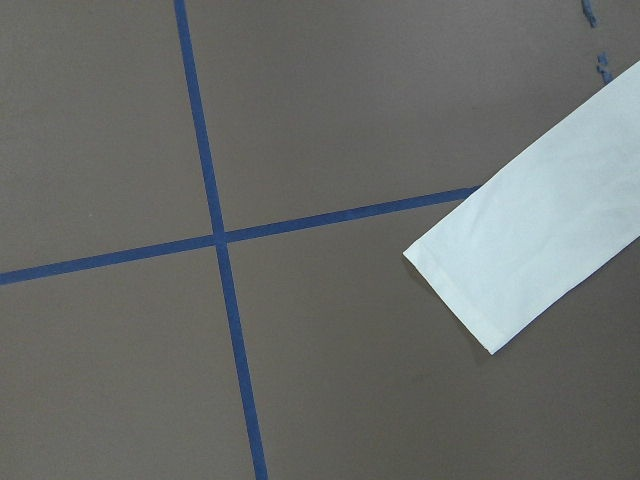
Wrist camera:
Say the depth of the spot at pixel [415, 245]. In centimeters, please. Return JSON. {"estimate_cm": 42.2}
Find the distance between the spot at pixel [512, 144] and the camera. In centimeters, please. Return JSON. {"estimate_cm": 44.5}
Depth to the spot at pixel [344, 160], please. In centimeters, please. Return JSON. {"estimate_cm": 43.1}
Depth estimate for the spot at pixel [312, 216], please. In centimeters, please. Return JSON. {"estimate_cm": 42.2}
